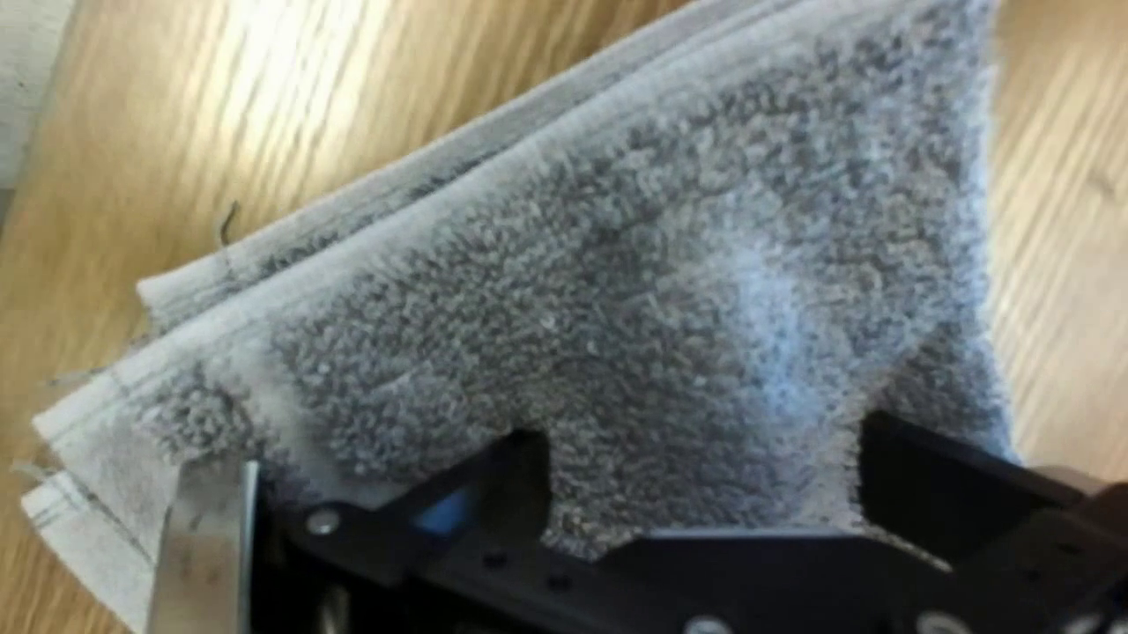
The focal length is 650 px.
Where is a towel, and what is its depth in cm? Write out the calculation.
Position in the image: (572, 291)
Edge pixels: (142, 300), (987, 263)
Apparent size = sqrt((987 - 142)^2 + (300 - 263)^2) = 846 px
Actual size ≈ 16.6 cm
Depth = focal length * actual size / apparent size = 650 * 16.6 / 846 = 12.8 cm
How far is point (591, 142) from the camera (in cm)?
11.9
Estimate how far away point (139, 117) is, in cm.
11.9
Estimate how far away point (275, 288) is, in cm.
12.0
